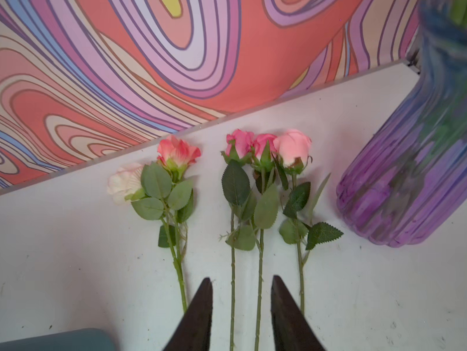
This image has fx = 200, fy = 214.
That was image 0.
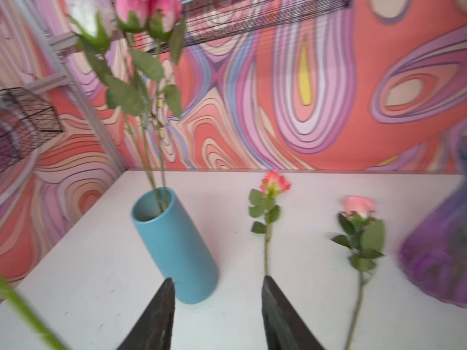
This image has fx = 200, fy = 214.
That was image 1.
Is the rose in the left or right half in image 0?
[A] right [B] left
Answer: B
